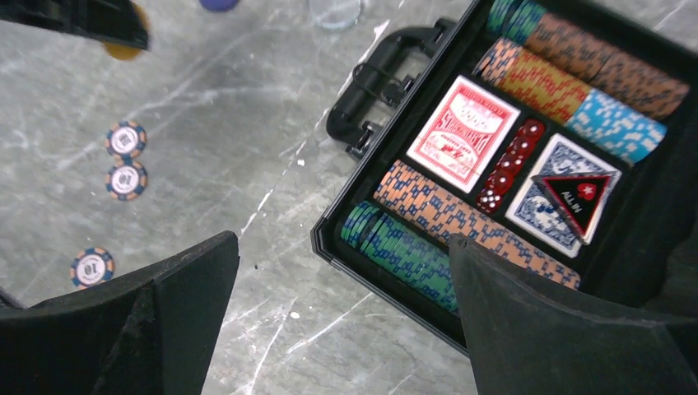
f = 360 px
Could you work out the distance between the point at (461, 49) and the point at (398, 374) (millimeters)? ~294 millimeters
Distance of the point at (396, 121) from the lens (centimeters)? ~29.9 centimeters
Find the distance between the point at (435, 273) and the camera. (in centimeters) ~27.9 centimeters
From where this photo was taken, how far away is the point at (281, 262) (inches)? ~13.1 inches
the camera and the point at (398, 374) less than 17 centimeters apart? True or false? False
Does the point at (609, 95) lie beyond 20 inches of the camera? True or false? False
